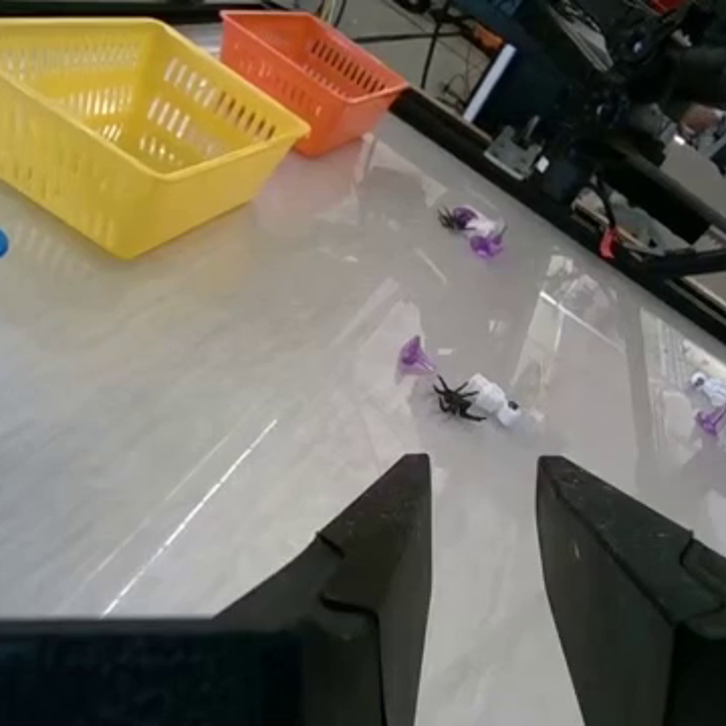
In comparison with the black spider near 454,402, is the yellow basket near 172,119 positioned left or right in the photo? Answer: left
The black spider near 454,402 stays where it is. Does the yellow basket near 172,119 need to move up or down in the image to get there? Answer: down
